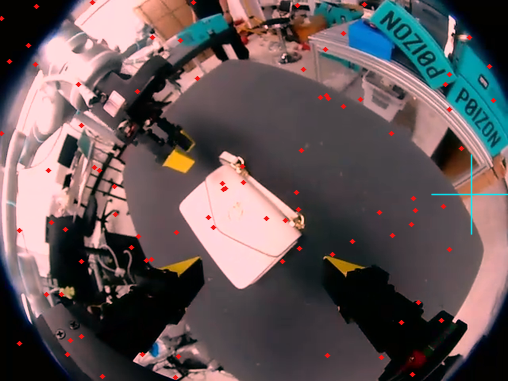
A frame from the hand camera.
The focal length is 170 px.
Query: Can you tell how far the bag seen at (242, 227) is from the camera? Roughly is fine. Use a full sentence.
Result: Relative to the camera, the bag seen at (242, 227) sits at a depth of 10 inches.
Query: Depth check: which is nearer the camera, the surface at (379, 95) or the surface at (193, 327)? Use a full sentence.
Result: Comparing the surface at (379, 95) and the surface at (193, 327), the smaller distance from the camera belongs to the surface at (193, 327).
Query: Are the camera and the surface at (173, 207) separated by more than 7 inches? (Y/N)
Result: Y.
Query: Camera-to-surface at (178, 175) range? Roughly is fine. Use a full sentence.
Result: From the lens, the surface at (178, 175) is about 16 inches away.
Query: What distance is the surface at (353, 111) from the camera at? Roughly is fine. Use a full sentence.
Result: The distance between the camera and the surface at (353, 111) comes out to 13 inches.
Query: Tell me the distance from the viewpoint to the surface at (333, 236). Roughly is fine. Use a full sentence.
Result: The depth of the surface at (333, 236) is 11 inches.
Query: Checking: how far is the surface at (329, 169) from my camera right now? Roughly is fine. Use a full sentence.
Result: From where the picture was taken, the surface at (329, 169) is about 12 inches away.
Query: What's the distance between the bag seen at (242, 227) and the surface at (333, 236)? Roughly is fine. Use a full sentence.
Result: The segment joining the bag seen at (242, 227) and the surface at (333, 236) has a length of 6 inches.
